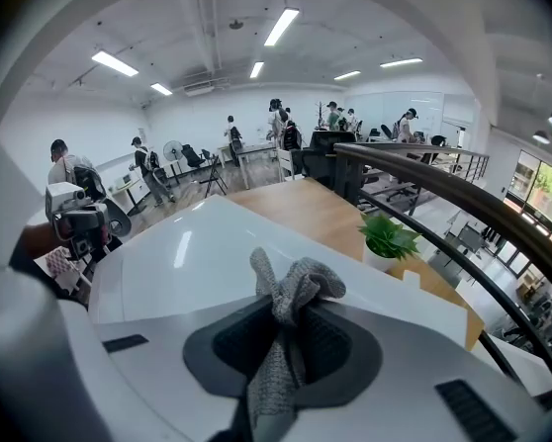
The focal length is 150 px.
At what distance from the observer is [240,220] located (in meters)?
0.25

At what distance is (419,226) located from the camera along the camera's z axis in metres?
0.45

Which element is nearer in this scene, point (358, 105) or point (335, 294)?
point (335, 294)

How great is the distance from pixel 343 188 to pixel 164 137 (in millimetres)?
6399

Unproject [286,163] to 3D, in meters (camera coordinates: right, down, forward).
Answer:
(0.122, -0.712, 1.790)

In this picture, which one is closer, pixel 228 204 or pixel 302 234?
pixel 228 204

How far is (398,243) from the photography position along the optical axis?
0.29m

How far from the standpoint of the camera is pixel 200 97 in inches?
164.13

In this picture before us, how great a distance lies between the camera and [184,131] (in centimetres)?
455.9

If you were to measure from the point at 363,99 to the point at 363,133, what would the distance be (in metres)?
1.34

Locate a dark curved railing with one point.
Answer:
[440, 183]

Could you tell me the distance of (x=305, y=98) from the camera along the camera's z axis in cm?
478.4

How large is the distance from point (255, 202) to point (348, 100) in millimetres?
6847

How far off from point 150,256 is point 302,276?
0.25 m

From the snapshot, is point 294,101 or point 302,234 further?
point 294,101

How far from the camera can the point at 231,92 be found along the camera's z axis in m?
4.32

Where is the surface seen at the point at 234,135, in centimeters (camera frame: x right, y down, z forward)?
(-121.9, -247.1, 400.7)

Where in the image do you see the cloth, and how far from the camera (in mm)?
(286, 286), 95 mm

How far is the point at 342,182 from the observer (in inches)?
36.68
